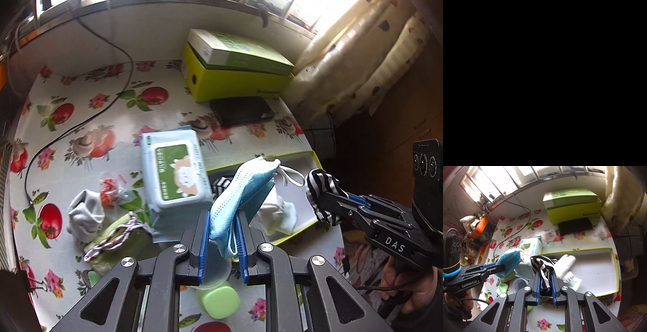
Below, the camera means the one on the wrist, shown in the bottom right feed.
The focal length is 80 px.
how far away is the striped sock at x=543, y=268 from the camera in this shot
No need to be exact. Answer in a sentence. The camera is 11 cm from the striped sock at x=543, y=268.
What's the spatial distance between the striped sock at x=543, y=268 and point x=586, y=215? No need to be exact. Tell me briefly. Around 36 cm, point to point.
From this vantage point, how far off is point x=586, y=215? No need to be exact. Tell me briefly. Approximately 32 cm.
